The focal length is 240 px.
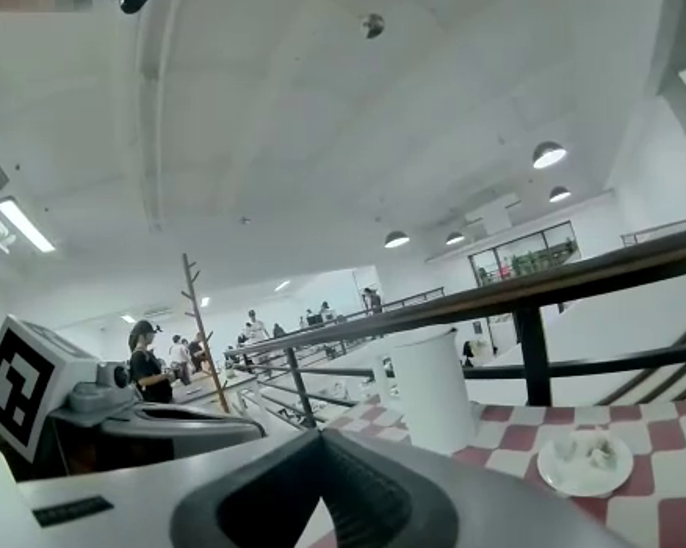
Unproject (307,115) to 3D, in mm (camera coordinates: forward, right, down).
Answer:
(2897, -429, -2109)

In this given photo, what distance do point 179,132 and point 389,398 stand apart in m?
3.380

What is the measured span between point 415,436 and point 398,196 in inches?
208.69

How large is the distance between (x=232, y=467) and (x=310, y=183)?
4579 millimetres

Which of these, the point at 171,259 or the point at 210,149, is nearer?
the point at 210,149

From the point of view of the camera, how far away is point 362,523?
5.5 cm

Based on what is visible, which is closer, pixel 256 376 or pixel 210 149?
pixel 256 376

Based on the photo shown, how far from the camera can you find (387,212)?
5.712 meters

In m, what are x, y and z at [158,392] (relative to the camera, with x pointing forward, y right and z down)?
(1.604, -1.679, 1.016)

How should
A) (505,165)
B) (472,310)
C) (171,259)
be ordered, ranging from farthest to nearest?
(505,165), (171,259), (472,310)

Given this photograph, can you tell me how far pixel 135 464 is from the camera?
0.264 ft

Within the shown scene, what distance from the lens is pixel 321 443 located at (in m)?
0.085

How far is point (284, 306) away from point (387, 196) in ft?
11.169

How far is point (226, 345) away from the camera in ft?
15.534

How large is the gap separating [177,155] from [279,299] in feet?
12.076

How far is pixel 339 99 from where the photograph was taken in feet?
9.154

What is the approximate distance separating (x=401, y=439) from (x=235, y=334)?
5.194 m

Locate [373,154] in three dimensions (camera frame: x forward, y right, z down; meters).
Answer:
(3.902, 0.522, -2.031)

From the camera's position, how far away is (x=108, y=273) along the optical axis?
3.227 meters

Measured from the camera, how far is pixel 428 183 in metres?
4.863

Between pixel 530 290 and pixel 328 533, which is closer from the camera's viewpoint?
pixel 328 533

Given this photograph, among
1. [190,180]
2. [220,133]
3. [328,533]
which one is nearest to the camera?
[328,533]

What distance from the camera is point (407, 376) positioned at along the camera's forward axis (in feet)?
1.359
